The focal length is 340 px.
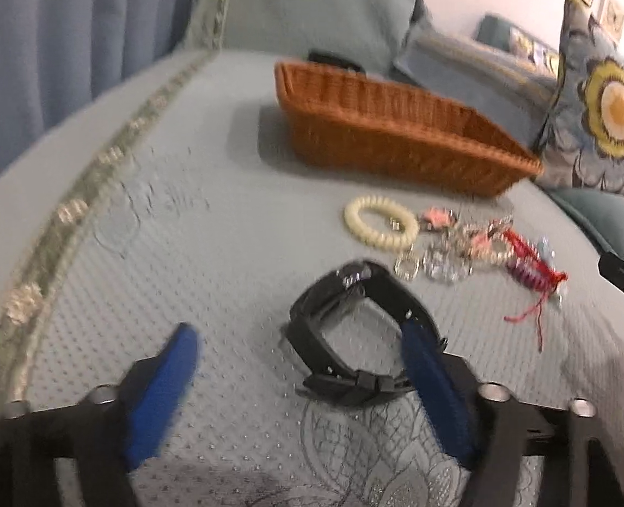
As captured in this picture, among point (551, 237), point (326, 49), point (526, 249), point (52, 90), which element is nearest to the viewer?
point (526, 249)

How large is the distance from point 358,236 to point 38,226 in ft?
0.752

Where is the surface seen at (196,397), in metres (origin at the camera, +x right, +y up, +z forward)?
(-0.048, -0.061, 0.126)

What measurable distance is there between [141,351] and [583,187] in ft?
2.202

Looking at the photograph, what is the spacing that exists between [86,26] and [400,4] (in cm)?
106.2

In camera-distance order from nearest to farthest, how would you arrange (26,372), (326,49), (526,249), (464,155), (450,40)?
1. (26,372)
2. (526,249)
3. (464,155)
4. (450,40)
5. (326,49)

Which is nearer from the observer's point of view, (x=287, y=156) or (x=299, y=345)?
(x=299, y=345)

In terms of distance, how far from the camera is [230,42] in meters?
0.935

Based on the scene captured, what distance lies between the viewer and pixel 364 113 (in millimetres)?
402

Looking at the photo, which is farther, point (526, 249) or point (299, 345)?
point (526, 249)

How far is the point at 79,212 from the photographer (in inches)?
7.67

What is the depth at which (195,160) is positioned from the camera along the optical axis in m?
0.272

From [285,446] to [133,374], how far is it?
0.240 ft

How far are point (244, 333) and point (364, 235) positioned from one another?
0.112 meters

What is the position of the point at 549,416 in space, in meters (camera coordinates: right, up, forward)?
(0.062, -0.043, 0.063)

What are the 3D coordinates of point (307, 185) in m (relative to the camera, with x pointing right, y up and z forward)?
(-0.003, 0.056, 0.270)

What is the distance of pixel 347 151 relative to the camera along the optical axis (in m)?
0.275

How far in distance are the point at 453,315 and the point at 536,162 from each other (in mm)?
236

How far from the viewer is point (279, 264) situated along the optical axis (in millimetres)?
197

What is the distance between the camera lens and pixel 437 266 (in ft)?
0.736

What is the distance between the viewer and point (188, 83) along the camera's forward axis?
48.2 cm

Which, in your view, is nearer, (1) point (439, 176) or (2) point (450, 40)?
(1) point (439, 176)

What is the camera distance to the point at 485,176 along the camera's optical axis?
0.982ft
